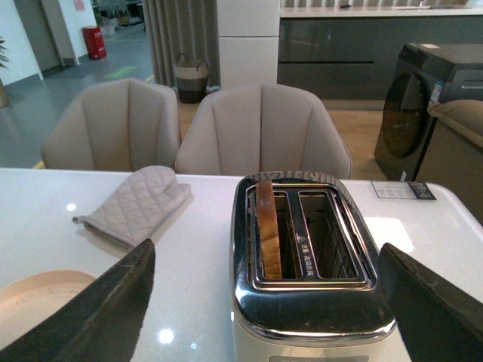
**Question:** How far left or right should I steer the arm to line up with the toaster at 306,312 (mm)? Roughly is fine.
**Answer:** right: 46 mm

**Question:** The bread at 266,230 is to the right of the end effector, true? Return a boolean.
**Answer:** true

**Question:** How far does the hand have to reach forward to get level with the toaster at 306,312 (mm)? Roughly is fine.
**Answer:** 87 mm

**Question:** How far should I advance the hand so its fingertips are level with the bread at 266,230 (mm)? Roughly is fine.
**Answer:** 170 mm

